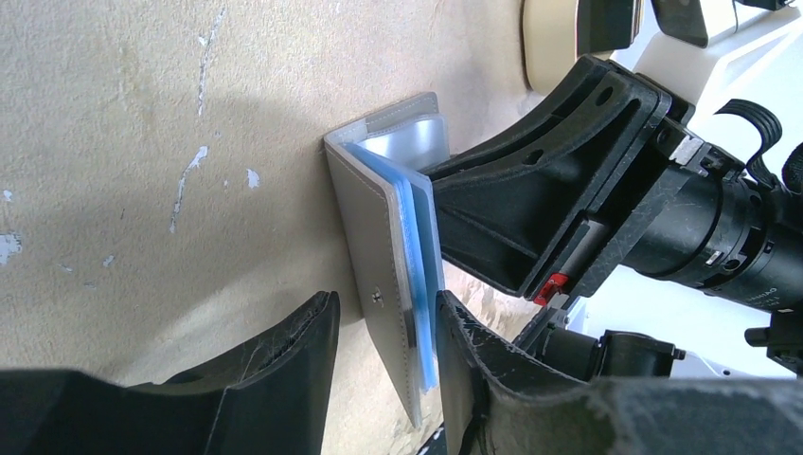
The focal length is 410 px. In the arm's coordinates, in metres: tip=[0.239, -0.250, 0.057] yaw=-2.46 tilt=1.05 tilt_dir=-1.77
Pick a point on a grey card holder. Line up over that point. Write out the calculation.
Grey card holder: at (369, 203)
Going straight down, the gripper lands at: (386, 300)
Error right in the image ~ -0.001 m
Error up in the image ~ 0.035 m
Image right, in the arm's axes = (cos(yaw), sin(yaw)) = (cos(-2.46), sin(-2.46)) = (-0.777, -0.630)
Image up, in the arm's axes = (-sin(yaw), cos(yaw)) = (0.630, -0.777)
Move = error right * image right + error up * image up = -0.001 * (-0.777, -0.630) + 0.035 * (0.630, -0.777) = (0.023, -0.027) m
Target = tip + move = (0.239, -0.250) + (0.023, -0.027) = (0.262, -0.277) m
Length of the move = sqrt(0.023**2 + (-0.027)**2) = 0.035 m
Lined up before the move (within 0.02 m)? 0.035 >= 0.02, so no
